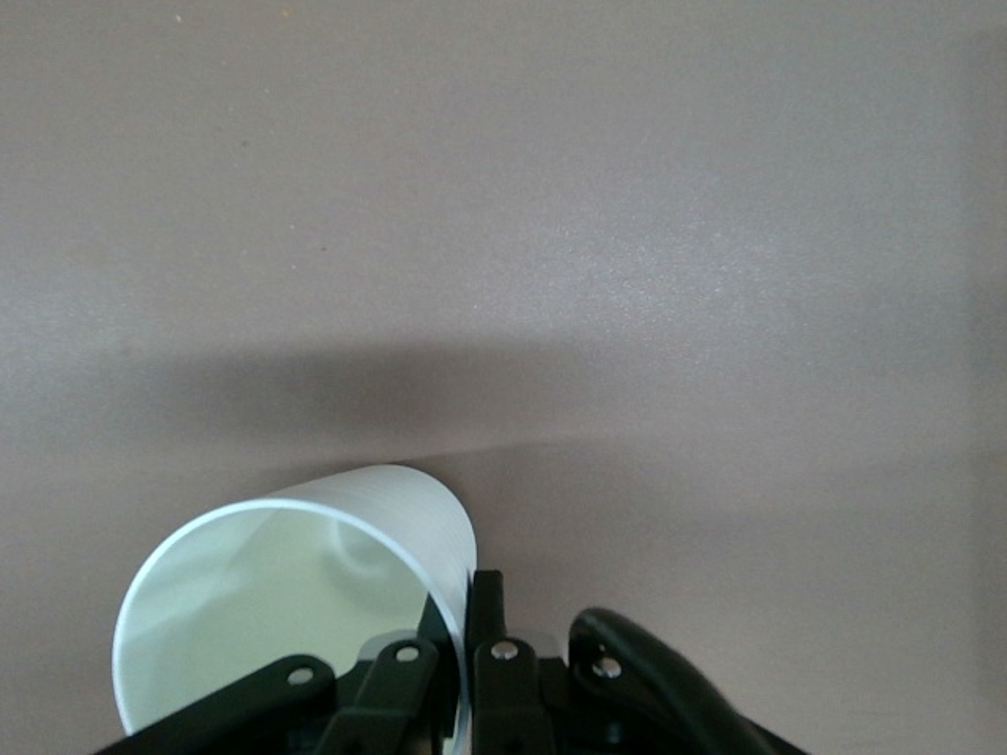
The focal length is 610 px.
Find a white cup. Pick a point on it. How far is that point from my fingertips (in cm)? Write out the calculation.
Where the fingertips would meet: pixel (467, 601), depth ≈ 16.4 cm
White cup: pixel (326, 565), depth ≈ 20.2 cm
Forward = object depth - fingertip depth = 20.2 - 16.4 = 3.8 cm
Right of the fingertips ≈ -4.9 cm
Down from the fingertips ≈ 0.2 cm
Distance = sqrt(forward^2 + right^2 + down^2) = sqrt(3.8^2 + (-4.9)^2 + 0.2^2) = 6.2 cm
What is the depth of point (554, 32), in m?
0.19
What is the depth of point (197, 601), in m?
0.15
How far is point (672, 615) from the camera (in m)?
0.20
